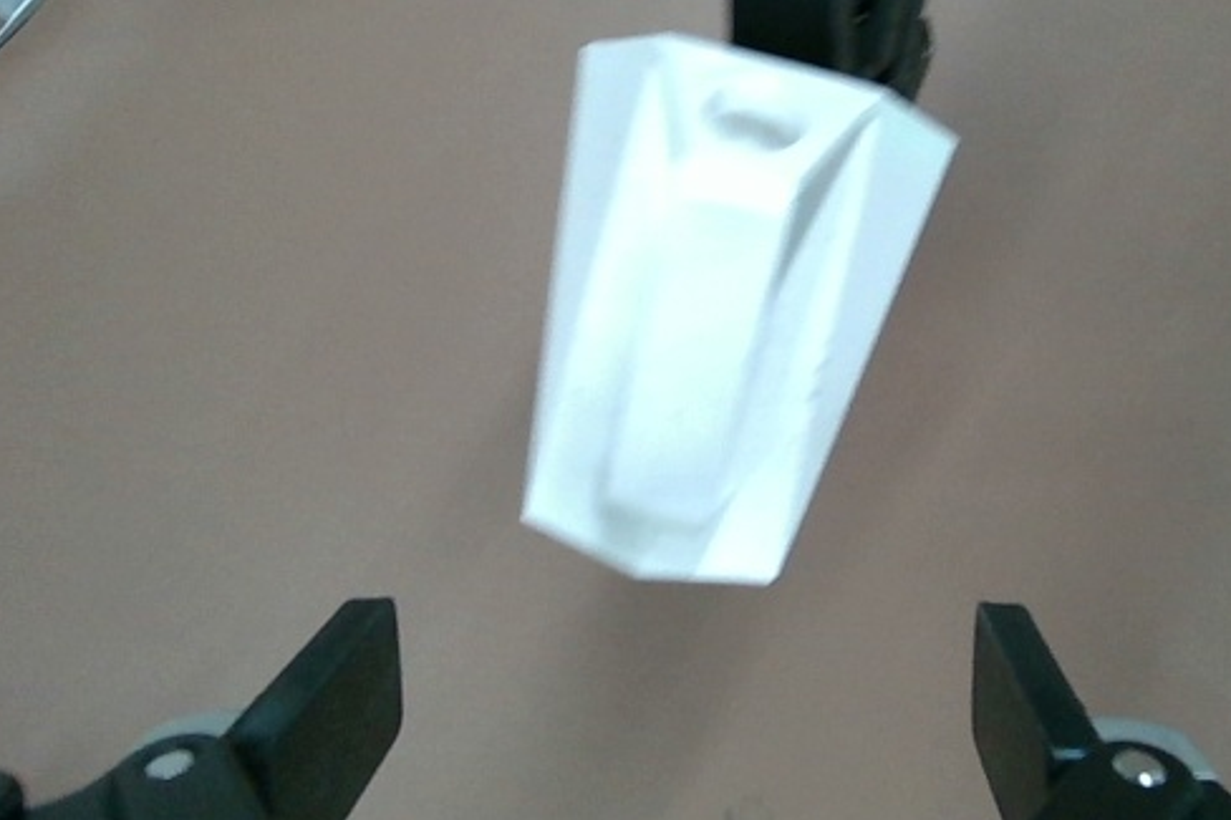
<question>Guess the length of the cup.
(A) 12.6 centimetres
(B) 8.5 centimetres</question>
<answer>(A) 12.6 centimetres</answer>
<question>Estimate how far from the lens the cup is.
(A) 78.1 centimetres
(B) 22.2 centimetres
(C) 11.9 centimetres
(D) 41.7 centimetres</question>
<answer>(B) 22.2 centimetres</answer>
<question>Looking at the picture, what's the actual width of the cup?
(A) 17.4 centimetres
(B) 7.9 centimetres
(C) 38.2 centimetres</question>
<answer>(B) 7.9 centimetres</answer>
